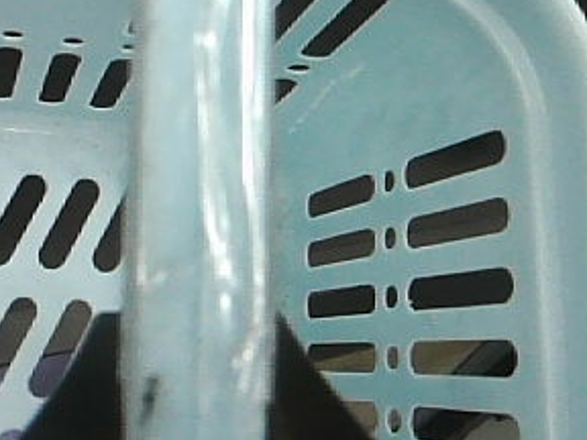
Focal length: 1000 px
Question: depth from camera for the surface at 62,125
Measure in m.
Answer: 0.322 m

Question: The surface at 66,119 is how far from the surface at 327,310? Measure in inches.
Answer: 4.0 in

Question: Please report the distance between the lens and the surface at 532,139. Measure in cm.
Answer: 23.3 cm

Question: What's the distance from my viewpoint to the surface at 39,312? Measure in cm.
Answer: 32.4 cm

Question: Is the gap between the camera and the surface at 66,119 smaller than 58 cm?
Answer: Yes

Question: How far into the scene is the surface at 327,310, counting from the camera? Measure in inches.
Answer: 12.2 in

